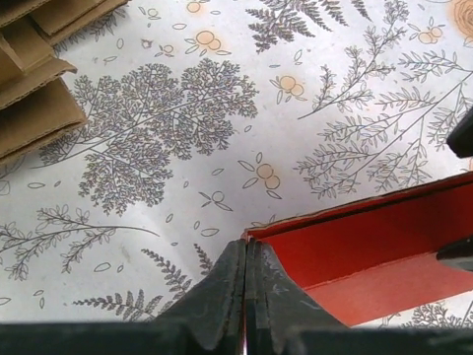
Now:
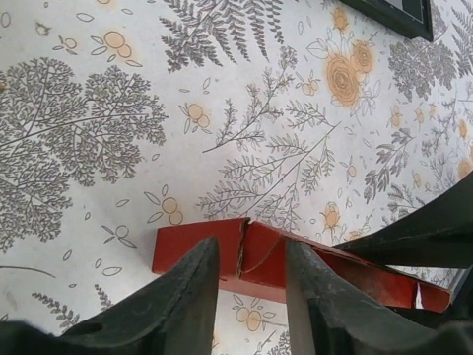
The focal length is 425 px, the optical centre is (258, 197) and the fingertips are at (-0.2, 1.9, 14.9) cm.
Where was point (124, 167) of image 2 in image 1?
[218, 140]
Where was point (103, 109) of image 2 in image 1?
[197, 95]
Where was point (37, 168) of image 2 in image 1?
[144, 148]
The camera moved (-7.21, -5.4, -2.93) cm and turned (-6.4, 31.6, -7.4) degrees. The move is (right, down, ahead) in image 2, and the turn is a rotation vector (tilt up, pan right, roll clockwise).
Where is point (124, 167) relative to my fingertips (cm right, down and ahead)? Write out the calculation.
In image 1: (218, 140)
Lens distortion: small
Without the rotation = (218, 140) rotated by (6.4, -31.6, 7.4) degrees = (-52, 45)
Shift in x = -52 - 124 = -176 px
Pixels from centre = -52 - 258 = -310 px
Depth = (focal length * move right - pixels from centre * move ahead) / shift = (425 * (-7.21) - (-310) * (-2.93)) / (-176) = (-3064.25 - 908.3) / (-176) = -3972.55 / (-176) = 22.6 cm
Right of the camera = (x - centre x) * depth / focal length = (124 - 258) * 22.6 / 425 = -7.1 cm
Down from the camera = (y - centre y) * depth / focal length = (167 - 197) * 22.6 / 425 = -1.6 cm
Offset = (right, down, depth) - fingertips = (-7.1, -1.6, 22.6) - (-0.2, 1.9, 14.9) = (-6.9, -3.5, 7.7) cm
Would closing now pinch that exact spot? no
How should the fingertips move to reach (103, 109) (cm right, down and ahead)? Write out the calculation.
In image 1: (197, 95)
Lens distortion: small
Without the rotation = (197, 95) rotated by (6.4, -31.6, 7.4) degrees = (-80, -23)
Shift in x = -80 - 103 = -183 px
Pixels from centre = -80 - 258 = -338 px
Depth = (focal length * move right - pixels from centre * move ahead) / shift = (425 * (-7.21) - (-338) * (-2.93)) / (-183) = (-3064.25 - 990.34) / (-183) = -4054.59 / (-183) = 22.2 cm
Right of the camera = (x - centre x) * depth / focal length = (103 - 258) * 22.2 / 425 = -8.1 cm
Down from the camera = (y - centre y) * depth / focal length = (109 - 197) * 22.2 / 425 = -4.6 cm
Offset = (right, down, depth) - fingertips = (-8.1, -4.6, 22.2) - (-0.2, 1.9, 14.9) = (-7.9, -6.5, 7.3) cm
Would closing now pinch that exact spot? no
